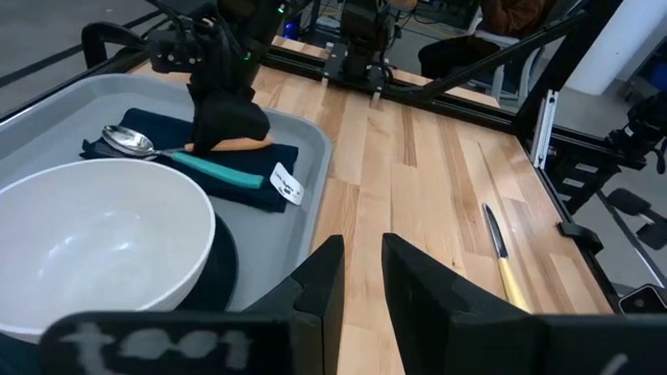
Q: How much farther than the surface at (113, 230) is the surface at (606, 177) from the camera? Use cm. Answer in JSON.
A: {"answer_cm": 44.1}
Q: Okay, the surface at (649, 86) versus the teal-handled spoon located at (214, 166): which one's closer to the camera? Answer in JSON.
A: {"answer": "teal-handled spoon located at (214, 166)"}
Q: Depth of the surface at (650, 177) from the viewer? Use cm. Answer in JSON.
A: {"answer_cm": 278.7}
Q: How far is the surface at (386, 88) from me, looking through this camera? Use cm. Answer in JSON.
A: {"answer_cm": 69.0}
